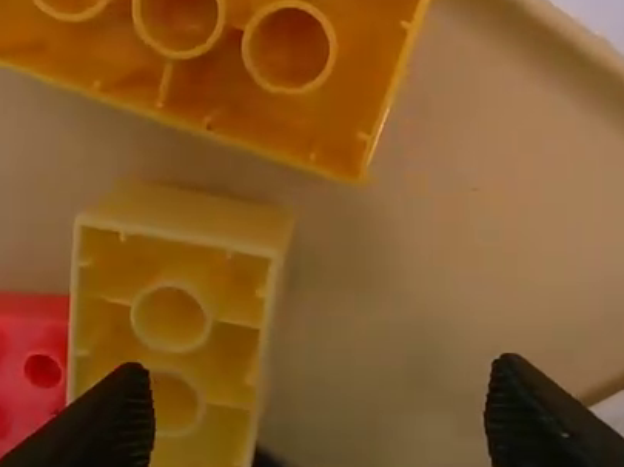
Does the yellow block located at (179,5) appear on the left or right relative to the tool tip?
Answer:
left
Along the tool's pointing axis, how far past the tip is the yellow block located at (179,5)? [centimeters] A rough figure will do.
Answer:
2 centimeters
